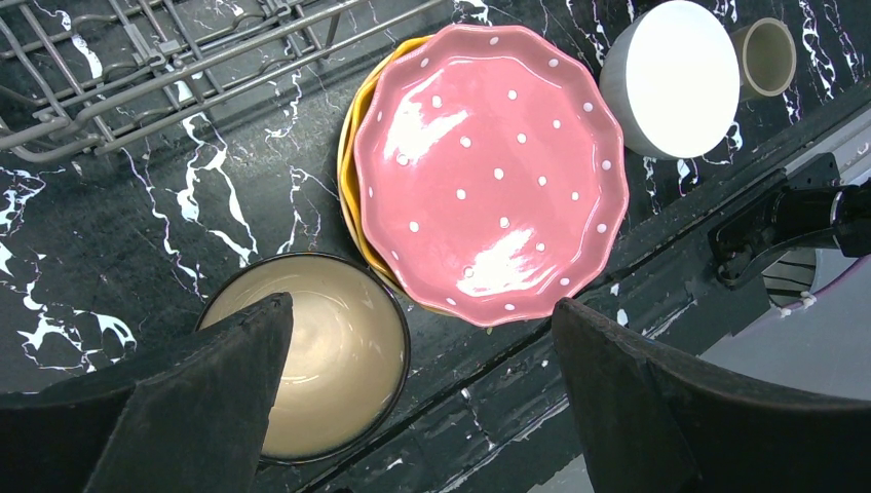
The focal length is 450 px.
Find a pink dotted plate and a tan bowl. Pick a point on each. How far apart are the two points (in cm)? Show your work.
Pink dotted plate: at (488, 146), depth ≈ 30.1 cm
Tan bowl: at (346, 367), depth ≈ 29.6 cm
Offset in the image plane ≈ 17.6 cm
Depth offset = 30.1 - 29.6 = 0.5 cm
Distance = sqrt(offset in the image plane^2 + depth offset^2) = sqrt(17.6^2 + 0.5^2) = 17.6 cm
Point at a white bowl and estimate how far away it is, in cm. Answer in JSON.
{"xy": [670, 81], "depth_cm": 33.2}
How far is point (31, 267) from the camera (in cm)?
25.9
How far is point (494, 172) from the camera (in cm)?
30.2
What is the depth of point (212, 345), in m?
0.10
